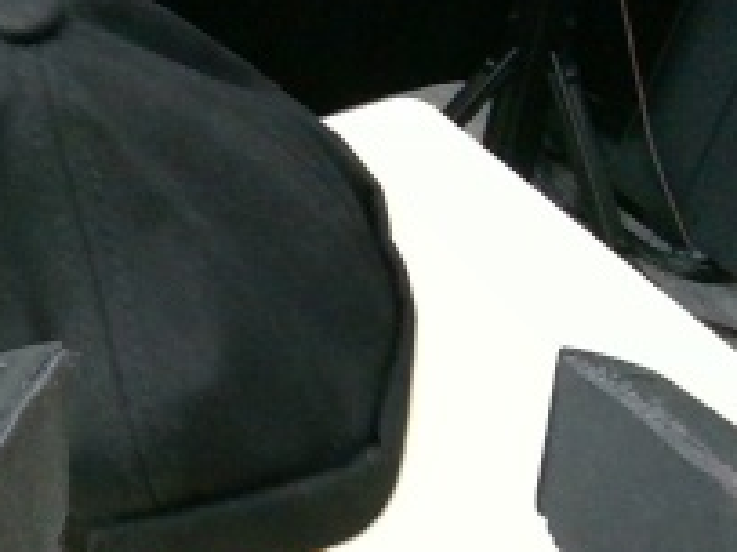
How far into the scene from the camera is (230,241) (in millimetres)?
181

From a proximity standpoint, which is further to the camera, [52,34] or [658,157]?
[658,157]

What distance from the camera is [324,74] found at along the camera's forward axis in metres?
1.38

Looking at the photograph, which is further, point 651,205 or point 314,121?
point 651,205

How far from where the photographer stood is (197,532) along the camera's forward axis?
18.2 centimetres

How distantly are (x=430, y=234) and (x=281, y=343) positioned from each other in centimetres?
35.6

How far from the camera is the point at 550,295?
500mm

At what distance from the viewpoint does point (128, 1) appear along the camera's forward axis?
0.21m

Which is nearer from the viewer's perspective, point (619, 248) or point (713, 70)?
point (713, 70)

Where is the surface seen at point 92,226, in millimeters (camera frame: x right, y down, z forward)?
(-62, -11, 170)

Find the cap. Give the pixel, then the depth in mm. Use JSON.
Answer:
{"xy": [117, 248], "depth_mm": 172}

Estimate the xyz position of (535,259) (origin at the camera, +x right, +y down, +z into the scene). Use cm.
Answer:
(10.1, -0.9, 52.2)

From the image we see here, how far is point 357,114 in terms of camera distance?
629 millimetres

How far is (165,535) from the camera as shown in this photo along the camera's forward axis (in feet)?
0.59

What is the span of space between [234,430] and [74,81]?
87 millimetres

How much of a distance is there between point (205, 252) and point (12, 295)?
0.145ft

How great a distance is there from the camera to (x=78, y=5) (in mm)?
190

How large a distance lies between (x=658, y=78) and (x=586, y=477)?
1419 mm
